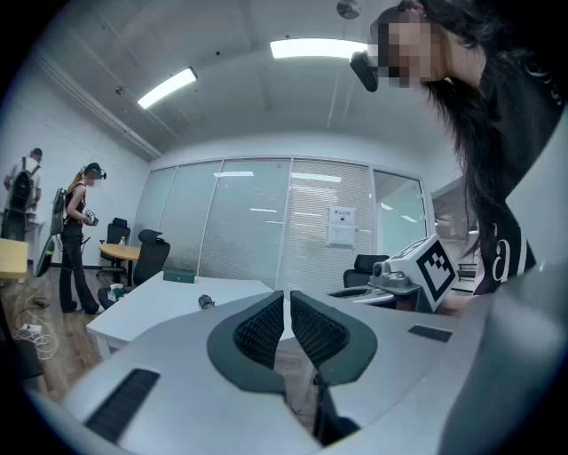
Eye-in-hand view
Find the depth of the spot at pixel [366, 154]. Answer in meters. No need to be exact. 1.64 m
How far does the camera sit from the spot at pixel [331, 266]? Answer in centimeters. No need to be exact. 142 cm
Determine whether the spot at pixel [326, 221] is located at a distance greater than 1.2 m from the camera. yep
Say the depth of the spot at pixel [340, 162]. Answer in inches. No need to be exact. 64 in
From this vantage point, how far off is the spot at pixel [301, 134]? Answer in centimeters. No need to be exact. 178 cm
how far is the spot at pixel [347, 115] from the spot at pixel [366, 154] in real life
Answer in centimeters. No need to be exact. 83 cm
